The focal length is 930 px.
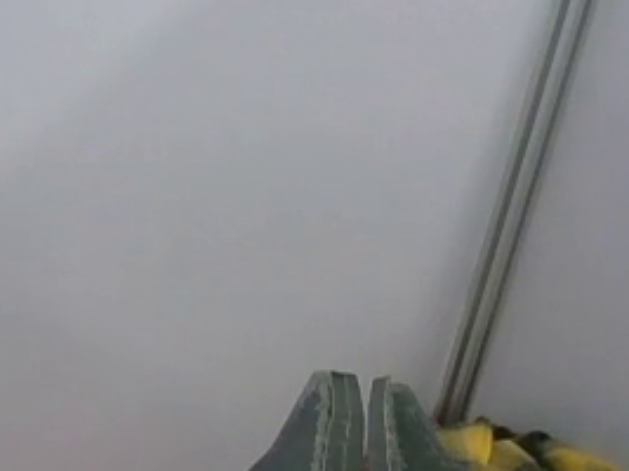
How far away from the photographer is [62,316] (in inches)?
27.28

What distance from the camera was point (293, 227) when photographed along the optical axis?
78.8 cm

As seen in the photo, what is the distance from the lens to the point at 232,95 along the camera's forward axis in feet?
2.277

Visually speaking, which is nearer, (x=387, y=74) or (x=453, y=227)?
(x=387, y=74)

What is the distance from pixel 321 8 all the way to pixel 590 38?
29.0 centimetres

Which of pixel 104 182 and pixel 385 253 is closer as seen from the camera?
pixel 104 182

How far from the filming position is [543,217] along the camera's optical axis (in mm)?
921

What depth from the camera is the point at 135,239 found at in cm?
69.9

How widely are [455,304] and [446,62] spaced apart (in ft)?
0.943

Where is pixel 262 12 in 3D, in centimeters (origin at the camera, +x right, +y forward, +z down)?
(-3.6, 67.7, -15.9)

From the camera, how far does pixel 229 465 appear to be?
2.898ft

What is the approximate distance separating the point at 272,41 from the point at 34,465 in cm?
38.0

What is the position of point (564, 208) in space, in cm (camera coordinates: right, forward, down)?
(24.7, 90.0, -2.6)

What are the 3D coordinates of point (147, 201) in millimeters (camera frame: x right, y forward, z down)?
(-121, 692, -24)

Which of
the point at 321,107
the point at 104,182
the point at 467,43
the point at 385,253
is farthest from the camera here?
the point at 385,253

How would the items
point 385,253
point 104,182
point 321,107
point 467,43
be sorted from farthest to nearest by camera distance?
point 385,253, point 467,43, point 321,107, point 104,182

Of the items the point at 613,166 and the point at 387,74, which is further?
the point at 613,166

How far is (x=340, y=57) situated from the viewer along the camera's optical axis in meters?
0.735

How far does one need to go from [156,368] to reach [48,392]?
92mm

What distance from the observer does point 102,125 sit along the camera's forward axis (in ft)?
2.113

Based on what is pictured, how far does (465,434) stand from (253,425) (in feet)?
0.672

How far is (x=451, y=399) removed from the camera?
103.7 cm
